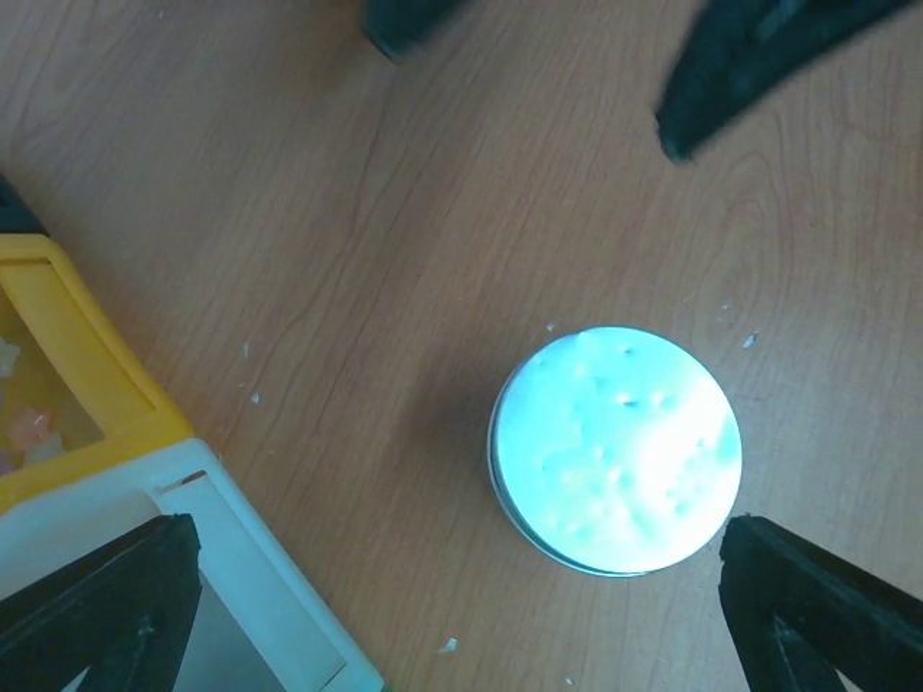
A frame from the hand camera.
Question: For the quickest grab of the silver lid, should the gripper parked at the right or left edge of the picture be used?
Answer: right

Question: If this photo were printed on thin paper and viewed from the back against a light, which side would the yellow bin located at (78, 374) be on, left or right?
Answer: right

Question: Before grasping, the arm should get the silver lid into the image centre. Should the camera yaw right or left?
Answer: right

